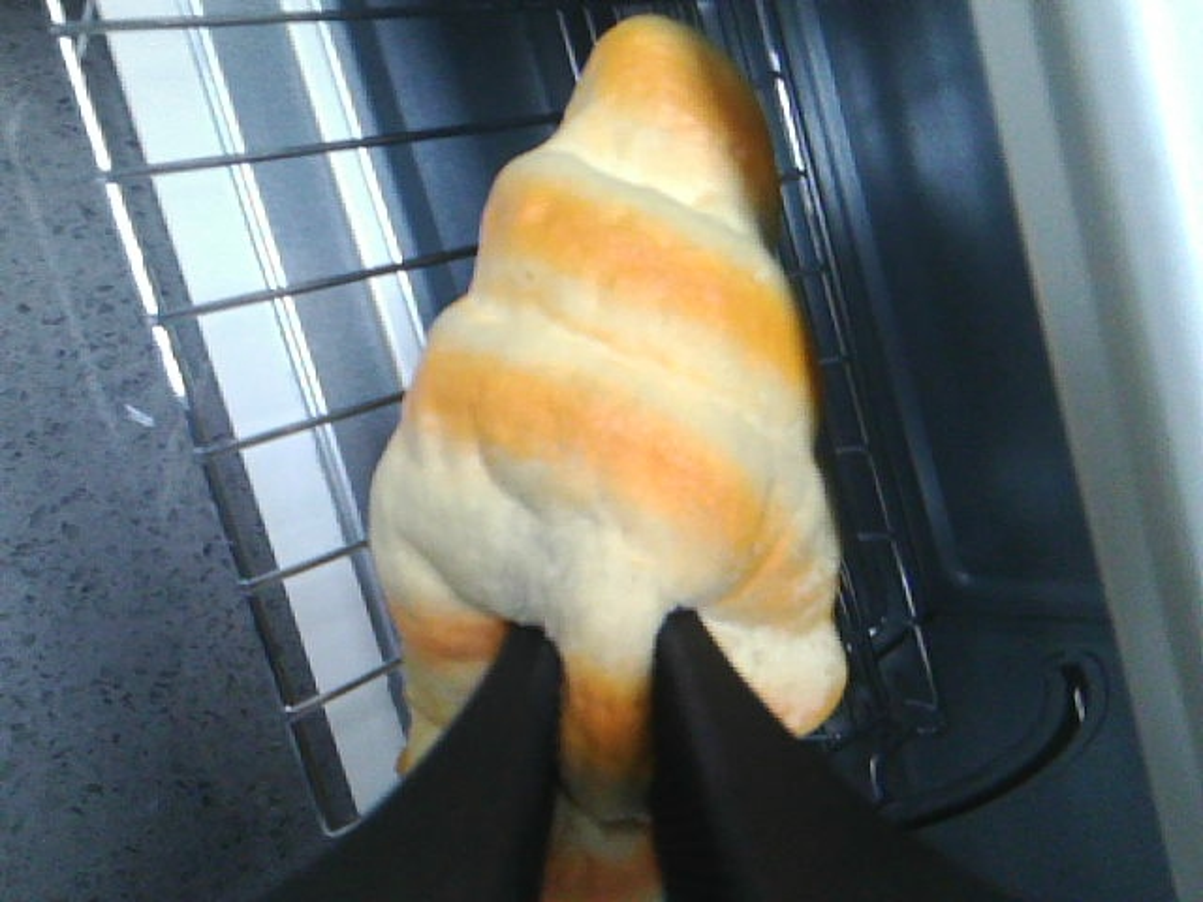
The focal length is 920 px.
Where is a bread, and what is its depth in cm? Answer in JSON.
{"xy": [598, 468], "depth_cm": 10.6}
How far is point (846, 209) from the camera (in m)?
0.31
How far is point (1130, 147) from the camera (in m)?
0.09
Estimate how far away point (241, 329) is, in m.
0.20
